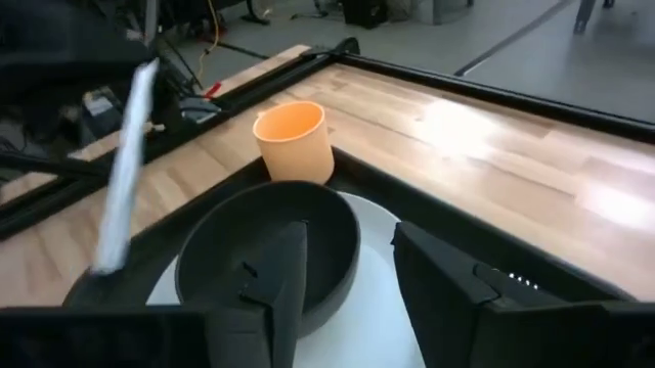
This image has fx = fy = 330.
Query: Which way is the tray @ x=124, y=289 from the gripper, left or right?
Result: left
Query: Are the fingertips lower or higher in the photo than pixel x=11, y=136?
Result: lower
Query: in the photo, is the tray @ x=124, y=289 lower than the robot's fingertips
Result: yes
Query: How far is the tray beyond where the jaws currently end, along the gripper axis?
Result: 197 mm
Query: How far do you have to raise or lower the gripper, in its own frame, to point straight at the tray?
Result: down: 179 mm
